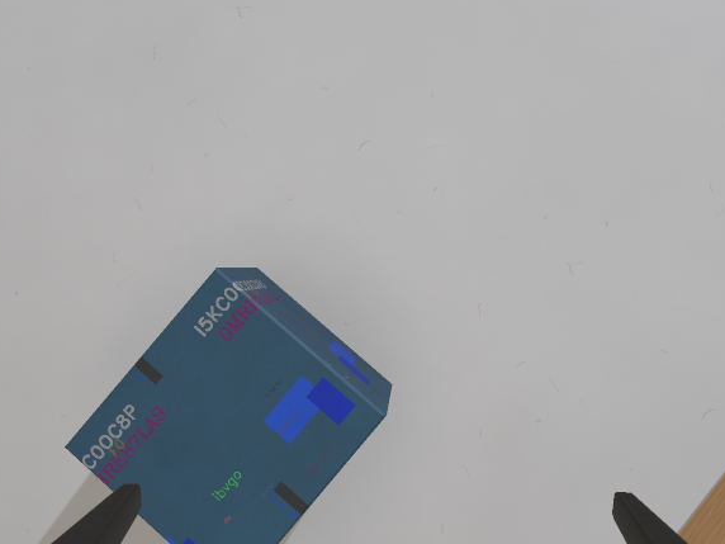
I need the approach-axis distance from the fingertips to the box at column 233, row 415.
approx. 6.4 cm
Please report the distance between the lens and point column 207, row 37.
approx. 23.5 cm
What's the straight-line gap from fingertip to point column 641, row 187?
approx. 16.5 cm
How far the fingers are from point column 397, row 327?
approx. 11.5 cm
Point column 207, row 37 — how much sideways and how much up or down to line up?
left 6.9 cm and up 10.0 cm
